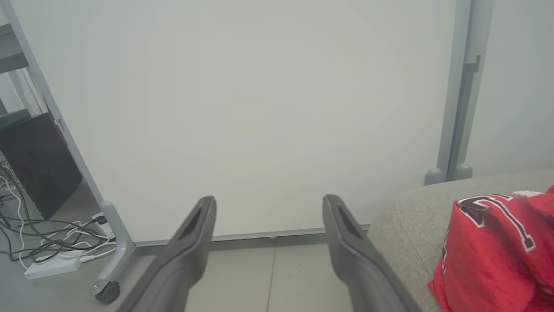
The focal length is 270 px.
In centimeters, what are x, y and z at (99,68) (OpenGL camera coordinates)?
(-43.2, 21.3, -63.6)

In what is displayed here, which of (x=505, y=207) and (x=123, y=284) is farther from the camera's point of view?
(x=123, y=284)

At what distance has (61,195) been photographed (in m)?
1.452

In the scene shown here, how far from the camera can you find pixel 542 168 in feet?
2.288

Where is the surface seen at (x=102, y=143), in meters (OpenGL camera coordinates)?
(-0.485, 0.035, -0.715)

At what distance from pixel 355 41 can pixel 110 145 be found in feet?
2.230

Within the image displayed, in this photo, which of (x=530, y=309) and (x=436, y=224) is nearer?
(x=530, y=309)

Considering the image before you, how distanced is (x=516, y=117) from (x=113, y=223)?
116.4 cm

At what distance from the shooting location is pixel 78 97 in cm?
66.6

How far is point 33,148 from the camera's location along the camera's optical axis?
4.340 feet

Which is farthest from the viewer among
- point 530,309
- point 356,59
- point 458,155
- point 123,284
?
point 123,284

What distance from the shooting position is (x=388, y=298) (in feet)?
0.204

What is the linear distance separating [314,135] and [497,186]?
1.270 ft

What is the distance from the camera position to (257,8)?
1.914 ft

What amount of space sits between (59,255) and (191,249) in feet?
4.066

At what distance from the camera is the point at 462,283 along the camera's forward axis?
22.3 cm

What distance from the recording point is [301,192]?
0.753 m

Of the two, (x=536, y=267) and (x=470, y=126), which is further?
(x=470, y=126)

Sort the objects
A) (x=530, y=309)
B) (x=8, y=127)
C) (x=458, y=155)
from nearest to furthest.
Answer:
(x=530, y=309)
(x=458, y=155)
(x=8, y=127)

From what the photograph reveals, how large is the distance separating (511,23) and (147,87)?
0.825 metres

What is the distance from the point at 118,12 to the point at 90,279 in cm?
82.4

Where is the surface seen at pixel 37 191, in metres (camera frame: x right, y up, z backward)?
(-1.227, -0.180, -1.262)

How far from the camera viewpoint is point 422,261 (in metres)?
0.312
